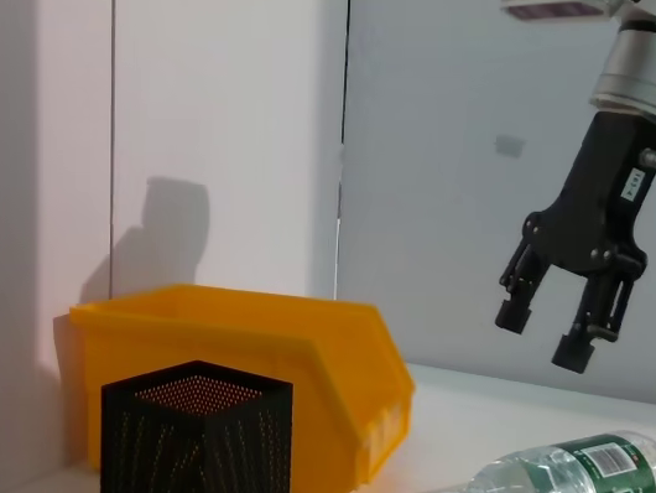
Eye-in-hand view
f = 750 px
Checking: how far is the spot at <652, 354> from my camera right now (mm)?
802 mm or so.
Checking: how far is the spot at <420, 471> from my camera right now (mm)?
577 mm or so.
Checking: how far is the spot at <466, 160> from my camera right now (mm)?
863 mm or so.
Checking: how far is the spot at <478, 195> from my camera right now (mm)?
860 mm or so.
